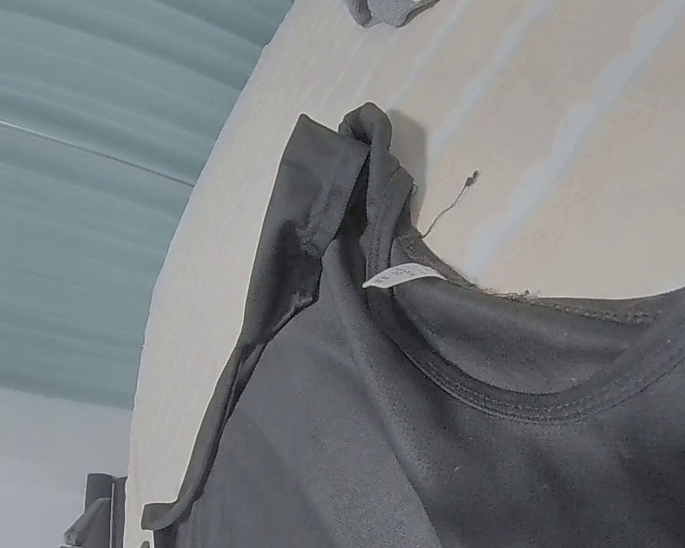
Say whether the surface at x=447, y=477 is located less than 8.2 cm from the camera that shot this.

no

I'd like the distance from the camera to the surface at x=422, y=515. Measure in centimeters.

12.5

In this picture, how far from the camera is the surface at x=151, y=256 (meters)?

1.768

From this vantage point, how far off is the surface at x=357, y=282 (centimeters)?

20.8

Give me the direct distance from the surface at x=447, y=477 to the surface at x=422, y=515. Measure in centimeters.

2.8

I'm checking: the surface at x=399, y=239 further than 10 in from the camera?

no

